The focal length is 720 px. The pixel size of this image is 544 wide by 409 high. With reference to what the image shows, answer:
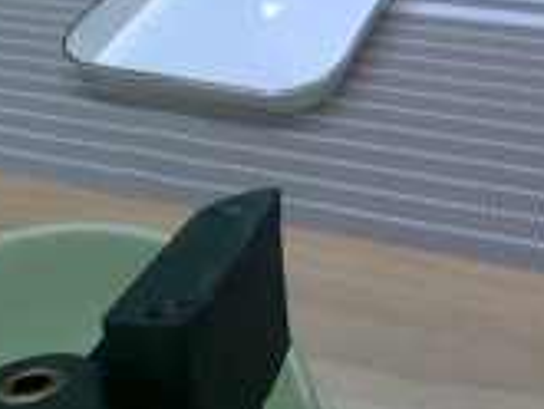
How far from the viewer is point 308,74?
35.7 centimetres

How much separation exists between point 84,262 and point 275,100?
0.190 meters

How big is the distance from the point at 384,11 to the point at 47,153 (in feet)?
0.581

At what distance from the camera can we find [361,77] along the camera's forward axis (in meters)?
0.350

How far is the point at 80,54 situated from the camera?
1.268 feet

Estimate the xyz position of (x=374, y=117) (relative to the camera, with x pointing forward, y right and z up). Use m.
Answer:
(0.328, 0.047, 0.040)

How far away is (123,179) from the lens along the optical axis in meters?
0.338

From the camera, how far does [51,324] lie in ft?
0.569

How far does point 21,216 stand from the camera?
338 millimetres

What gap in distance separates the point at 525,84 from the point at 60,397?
0.296 meters

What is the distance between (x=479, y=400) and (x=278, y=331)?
0.155m

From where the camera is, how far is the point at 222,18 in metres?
0.407

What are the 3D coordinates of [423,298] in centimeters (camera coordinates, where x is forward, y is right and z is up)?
(25.8, 5.5, -3.5)

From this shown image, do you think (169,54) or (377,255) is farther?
(169,54)

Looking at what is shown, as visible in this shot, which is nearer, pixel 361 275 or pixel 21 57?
pixel 361 275

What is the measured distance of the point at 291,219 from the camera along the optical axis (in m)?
0.299

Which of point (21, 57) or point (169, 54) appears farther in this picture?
point (21, 57)

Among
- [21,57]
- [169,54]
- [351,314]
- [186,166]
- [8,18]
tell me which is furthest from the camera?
[8,18]

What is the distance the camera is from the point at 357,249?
28.1 cm

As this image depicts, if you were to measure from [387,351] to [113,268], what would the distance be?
0.129 meters

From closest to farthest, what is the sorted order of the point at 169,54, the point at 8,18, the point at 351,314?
the point at 351,314 → the point at 169,54 → the point at 8,18

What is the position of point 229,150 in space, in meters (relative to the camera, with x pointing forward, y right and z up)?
(0.336, -0.017, 0.025)

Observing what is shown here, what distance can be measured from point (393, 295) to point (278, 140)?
0.103 metres
